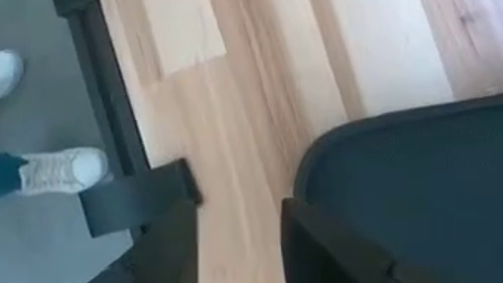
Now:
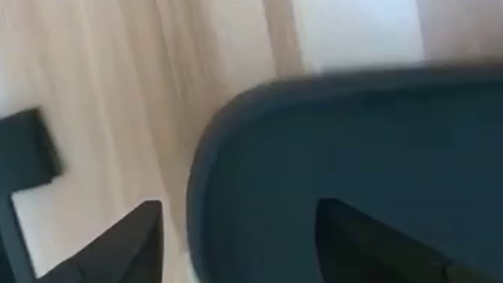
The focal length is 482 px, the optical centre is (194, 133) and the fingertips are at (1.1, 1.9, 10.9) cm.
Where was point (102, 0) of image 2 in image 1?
[225, 84]
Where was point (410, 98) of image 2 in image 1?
[438, 121]
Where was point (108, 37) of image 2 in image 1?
[230, 108]
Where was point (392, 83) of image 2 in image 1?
[424, 113]
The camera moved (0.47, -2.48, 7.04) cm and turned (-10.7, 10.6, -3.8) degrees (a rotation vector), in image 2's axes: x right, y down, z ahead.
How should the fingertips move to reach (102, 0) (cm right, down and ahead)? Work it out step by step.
Match in image 1: (225, 84)
Lens distortion: small
Without the rotation = (225, 84) rotated by (10.7, -10.6, 3.8) degrees = (141, -11)
Shift in x = 141 − 102 = 39 px
Pixels from centre = 141 − 194 = -53 px
Depth = (focal length × move right − pixels from centre × move ahead) ÷ shift = (482 × 0.47 − (-53) × 7.04) ÷ 39 = (226.54 − (-373.12)) ÷ 39 = 599.66 ÷ 39 = 15.4 cm
Right of the camera = (x − centre x) × depth ÷ focal length = (102 − 194) × 15.4 ÷ 482 = -2.9 cm
Down from the camera = (y − centre y) × depth ÷ focal length = (0 − 133) × 15.4 ÷ 482 = -4.2 cm
From the fingertips = (right, down, depth) − fingertips = (-2.9, -4.2, 15.4) − (1.1, 1.9, 10.9) = (-4.0, -6.1, 4.5) cm
Between the fingers? no
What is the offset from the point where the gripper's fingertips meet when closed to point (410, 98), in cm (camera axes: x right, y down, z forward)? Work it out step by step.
Match in image 1: (438, 121)
Lens distortion: small
Without the rotation = (438, 121) rotated by (10.7, -10.6, 3.8) degrees = (341, 46)
Shift in x = 341 − 410 = -69 px
Pixels from centre = 341 − 194 = 147 px
Depth = (focal length × move right − pixels from centre × move ahead) ÷ shift = (482 × 0.47 − 147 × 7.04) ÷ (-69) = (226.54 − 1034.88) ÷ (-69) = -808.34 ÷ (-69) = 11.7 cm
Right of the camera = (x − centre x) × depth ÷ focal length = (410 − 194) × 11.7 ÷ 482 = 5.2 cm
Down from the camera = (y − centre y) × depth ÷ focal length = (98 − 133) × 11.7 ÷ 482 = -0.8 cm
From the fingertips = (right, down, depth) − fingertips = (5.2, -0.8, 11.7) − (1.1, 1.9, 10.9) = (4.1, -2.7, 0.8) cm
Between the fingers? no
